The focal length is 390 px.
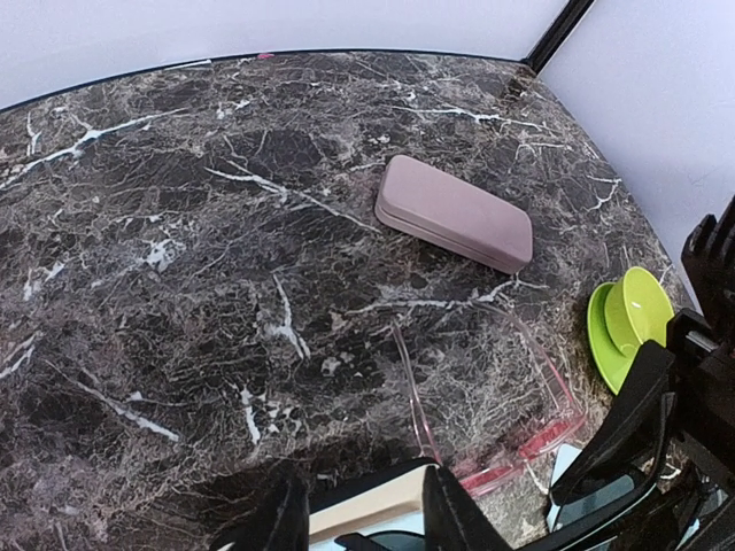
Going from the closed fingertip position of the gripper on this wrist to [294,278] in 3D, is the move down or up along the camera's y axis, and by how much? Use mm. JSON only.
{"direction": "up", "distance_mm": 53}

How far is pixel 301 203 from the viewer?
1.133 feet

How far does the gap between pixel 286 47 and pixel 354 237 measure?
314 mm

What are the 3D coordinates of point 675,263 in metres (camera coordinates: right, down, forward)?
(0.559, -0.024, 0.537)

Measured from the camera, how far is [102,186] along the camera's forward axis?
0.959 ft

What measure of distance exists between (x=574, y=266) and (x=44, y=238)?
1.800ft

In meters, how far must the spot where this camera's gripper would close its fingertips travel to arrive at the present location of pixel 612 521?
0.091

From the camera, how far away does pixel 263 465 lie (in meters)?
0.242

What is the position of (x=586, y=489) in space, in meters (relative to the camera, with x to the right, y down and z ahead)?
(0.094, 0.088, 0.128)

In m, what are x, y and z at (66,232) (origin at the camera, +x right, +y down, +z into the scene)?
(-0.243, -0.037, 0.264)

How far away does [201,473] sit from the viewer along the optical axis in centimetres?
22.7

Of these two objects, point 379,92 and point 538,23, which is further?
point 538,23

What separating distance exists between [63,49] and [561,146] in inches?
27.27

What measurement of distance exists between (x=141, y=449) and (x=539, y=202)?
489 mm

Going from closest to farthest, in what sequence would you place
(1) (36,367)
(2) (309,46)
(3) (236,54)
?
(1) (36,367) → (3) (236,54) → (2) (309,46)

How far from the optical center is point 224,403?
0.831 feet

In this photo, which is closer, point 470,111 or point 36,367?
point 36,367

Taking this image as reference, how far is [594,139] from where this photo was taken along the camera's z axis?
670 millimetres

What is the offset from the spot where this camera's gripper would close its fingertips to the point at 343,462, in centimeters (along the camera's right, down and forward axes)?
(-1.2, 7.7, 16.7)

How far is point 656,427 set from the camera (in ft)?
0.434

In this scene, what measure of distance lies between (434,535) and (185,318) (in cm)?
24.1

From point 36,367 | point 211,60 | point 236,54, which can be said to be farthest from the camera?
point 236,54

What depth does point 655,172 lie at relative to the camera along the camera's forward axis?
57.2 cm

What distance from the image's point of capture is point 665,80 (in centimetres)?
49.4

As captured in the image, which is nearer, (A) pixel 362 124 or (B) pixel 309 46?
(A) pixel 362 124

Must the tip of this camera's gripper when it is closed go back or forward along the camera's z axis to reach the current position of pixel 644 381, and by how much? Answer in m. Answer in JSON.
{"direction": "forward", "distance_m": 0.037}

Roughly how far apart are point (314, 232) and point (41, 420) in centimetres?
26.7
